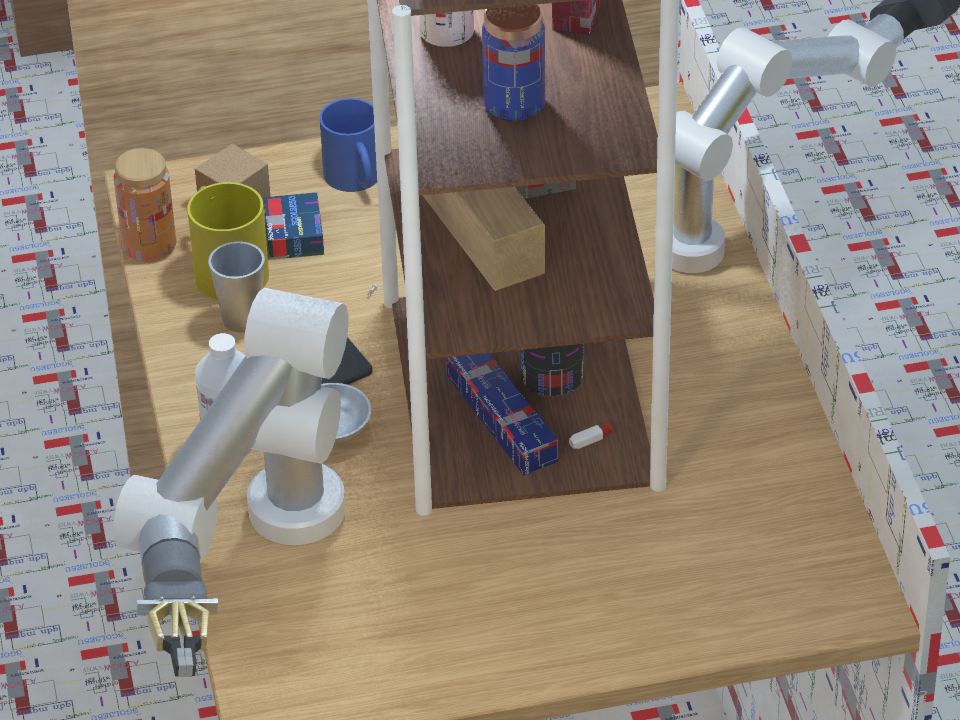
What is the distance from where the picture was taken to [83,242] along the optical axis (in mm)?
5454

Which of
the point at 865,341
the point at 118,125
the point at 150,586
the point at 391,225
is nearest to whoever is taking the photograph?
the point at 150,586

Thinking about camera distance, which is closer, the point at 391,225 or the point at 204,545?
the point at 204,545

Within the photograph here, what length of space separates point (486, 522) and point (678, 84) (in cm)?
83.8

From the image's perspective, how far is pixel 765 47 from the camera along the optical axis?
3897mm

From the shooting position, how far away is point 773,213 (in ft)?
12.818

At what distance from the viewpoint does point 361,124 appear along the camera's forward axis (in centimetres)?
414.5

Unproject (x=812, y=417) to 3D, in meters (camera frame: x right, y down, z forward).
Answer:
(0.390, 0.067, 3.813)

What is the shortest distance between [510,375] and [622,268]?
0.277 meters

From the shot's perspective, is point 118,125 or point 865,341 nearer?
point 118,125

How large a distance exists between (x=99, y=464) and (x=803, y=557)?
67.34 inches

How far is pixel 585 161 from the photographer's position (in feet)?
11.223

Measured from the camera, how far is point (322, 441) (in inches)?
141.45

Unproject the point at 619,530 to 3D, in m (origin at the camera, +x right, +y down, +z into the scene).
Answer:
(0.158, 0.193, 3.685)

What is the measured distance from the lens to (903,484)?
355.0cm

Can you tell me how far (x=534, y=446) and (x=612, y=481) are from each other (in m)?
0.099

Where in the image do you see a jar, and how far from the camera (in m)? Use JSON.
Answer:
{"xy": [513, 62], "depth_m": 3.411}

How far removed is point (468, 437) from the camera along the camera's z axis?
3.789m
